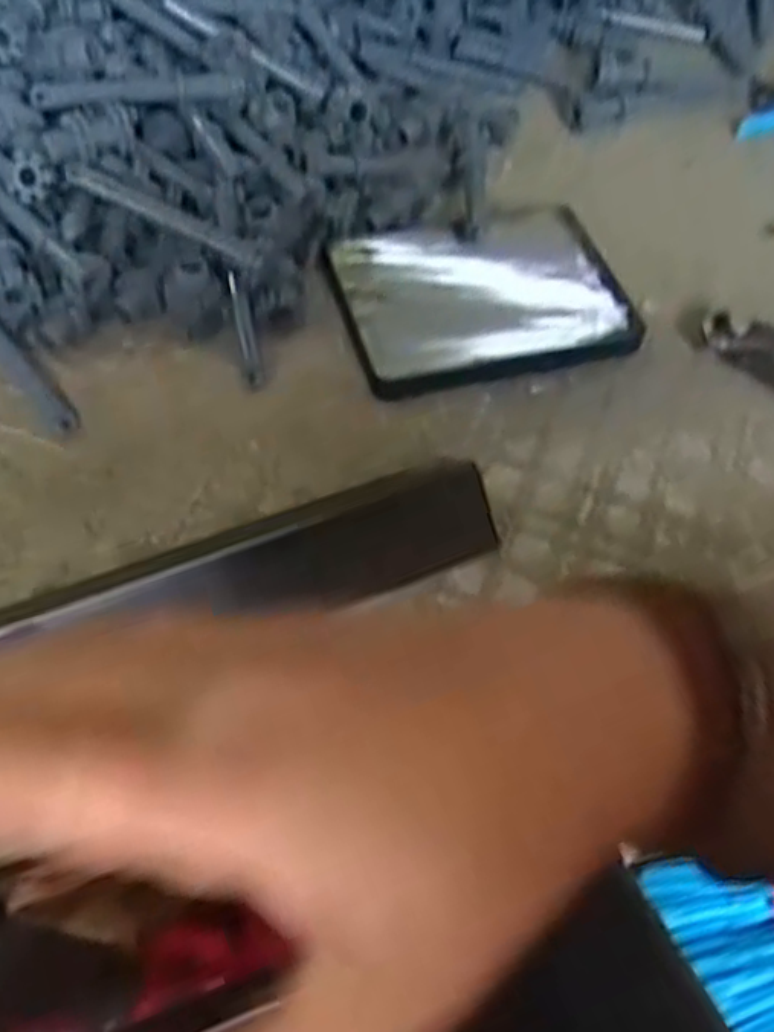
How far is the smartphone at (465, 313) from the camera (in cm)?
46.6
